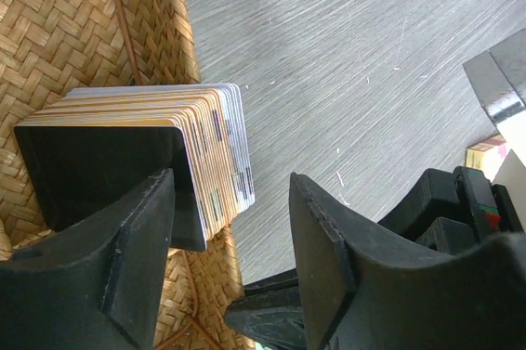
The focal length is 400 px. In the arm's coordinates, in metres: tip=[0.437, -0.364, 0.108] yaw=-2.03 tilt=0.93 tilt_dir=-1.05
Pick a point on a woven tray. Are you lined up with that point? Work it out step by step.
Woven tray: pixel (14, 4)
Going straight down, the gripper lands at: (214, 172)
Error right in the image ≈ -0.055 m
Error up in the image ≈ 0.066 m
Image right, in the arm's axes = (cos(yaw), sin(yaw)) = (cos(-2.03), sin(-2.03)) = (-0.443, -0.896)
Image up, in the arm's axes = (-sin(yaw), cos(yaw)) = (0.896, -0.443)
Move = error right · image right + error up · image up = -0.055 · (-0.443, -0.896) + 0.066 · (0.896, -0.443) = (0.084, 0.020) m
Goal = tip + move = (0.437, -0.364) + (0.084, 0.020) = (0.521, -0.344) m
Distance to move = √(0.084² + 0.020²) = 0.086 m
Lined up (within 0.02 m)? 0.086 ≥ 0.02, so no
